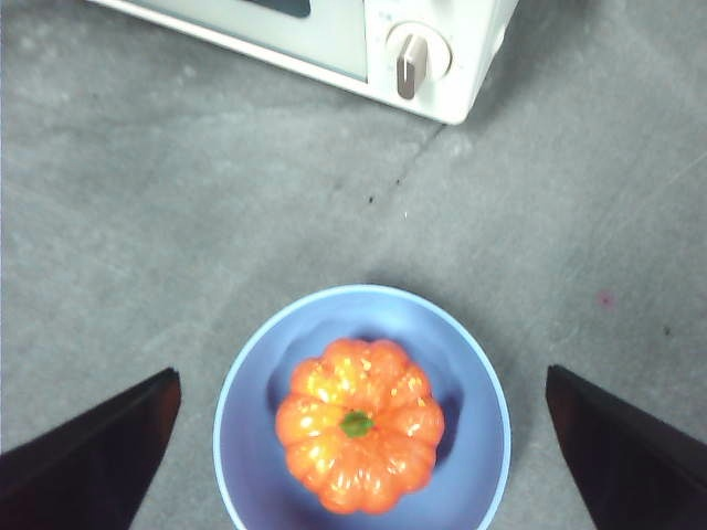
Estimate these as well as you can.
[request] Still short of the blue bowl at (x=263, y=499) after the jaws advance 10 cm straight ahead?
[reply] nope
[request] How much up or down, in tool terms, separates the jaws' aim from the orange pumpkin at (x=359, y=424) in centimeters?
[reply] 7.6 cm down
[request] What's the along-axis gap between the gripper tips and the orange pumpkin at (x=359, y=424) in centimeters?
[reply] 7.8 cm
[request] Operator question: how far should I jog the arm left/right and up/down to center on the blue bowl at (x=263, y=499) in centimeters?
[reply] 4.8 cm to the left, then 12.0 cm down
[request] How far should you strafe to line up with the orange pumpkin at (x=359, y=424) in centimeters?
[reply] 0.2 cm to the left
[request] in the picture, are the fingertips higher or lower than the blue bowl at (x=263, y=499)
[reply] higher
